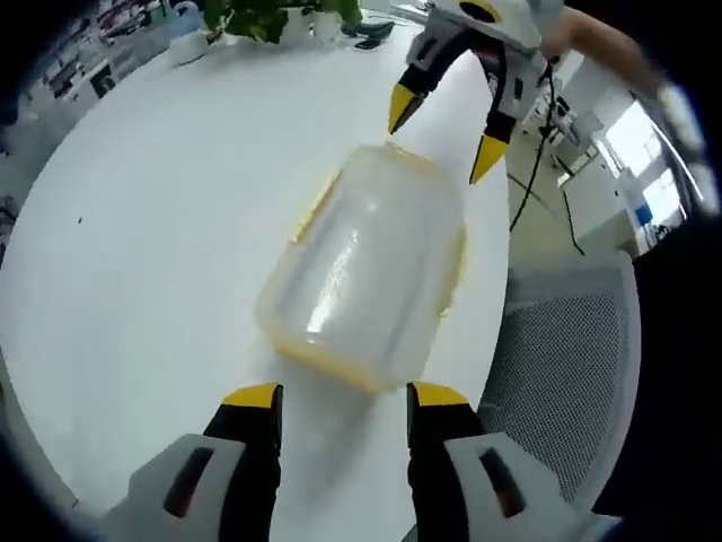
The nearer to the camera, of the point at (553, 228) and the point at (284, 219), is the point at (284, 219).
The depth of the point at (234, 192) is 23 cm.
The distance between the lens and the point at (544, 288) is 22 cm.
